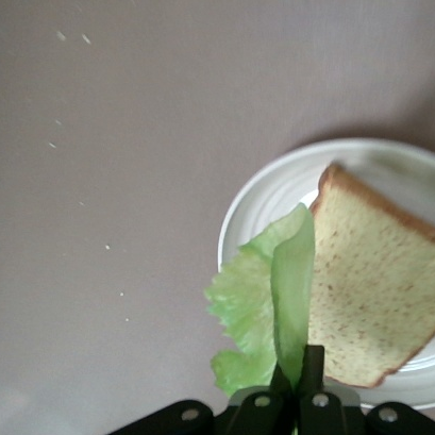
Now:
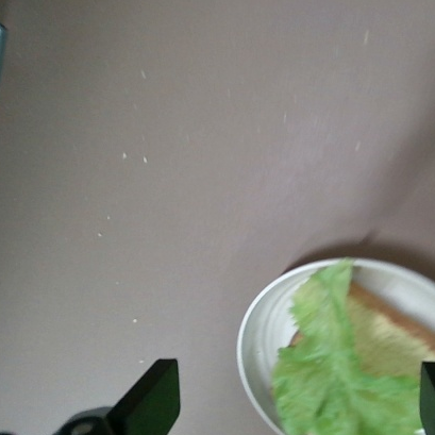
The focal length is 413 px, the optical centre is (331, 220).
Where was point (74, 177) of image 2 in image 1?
[9, 71]
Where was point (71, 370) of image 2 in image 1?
[52, 307]
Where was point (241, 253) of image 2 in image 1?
[215, 153]
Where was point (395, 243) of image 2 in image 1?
[404, 121]
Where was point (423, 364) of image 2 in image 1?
on the gripper
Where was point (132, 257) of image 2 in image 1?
[92, 170]
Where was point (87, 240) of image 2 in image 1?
[40, 153]
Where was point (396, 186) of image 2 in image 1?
[403, 40]
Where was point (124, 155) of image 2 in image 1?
[61, 36]
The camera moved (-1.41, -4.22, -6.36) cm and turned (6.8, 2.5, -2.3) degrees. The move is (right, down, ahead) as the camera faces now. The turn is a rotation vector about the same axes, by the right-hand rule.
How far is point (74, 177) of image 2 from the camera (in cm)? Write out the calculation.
Same point in image 1: (9, 71)
Lens distortion: small
Without the rotation = (9, 71) rotated by (-6.8, -2.5, 2.3) degrees = (-3, 107)
Disparity in x = -3 - 74 = -77 px
Pixels from centre = -3 - 331 = -334 px
Depth = (focal length * move right - pixels from centre * move ahead) / disparity = (413 * (-1.41) - (-334) * (-6.36)) / (-77) = (-582.33 - 2124.24) / (-77) = -2706.57 / (-77) = 35.2 cm
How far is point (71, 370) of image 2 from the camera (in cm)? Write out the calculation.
Same point in image 1: (52, 307)
Lens distortion: small
Without the rotation = (52, 307) rotated by (-6.8, -2.5, 2.3) degrees = (11, 351)
Disparity in x = 11 - 71 = -60 px
Pixels from centre = 11 - 331 = -320 px
Depth = (focal length * move right - pixels from centre * move ahead) / disparity = (413 * (-1.41) - (-320) * (-6.36)) / (-60) = (-582.33 - 2035.2) / (-60) = -2617.53 / (-60) = 43.6 cm
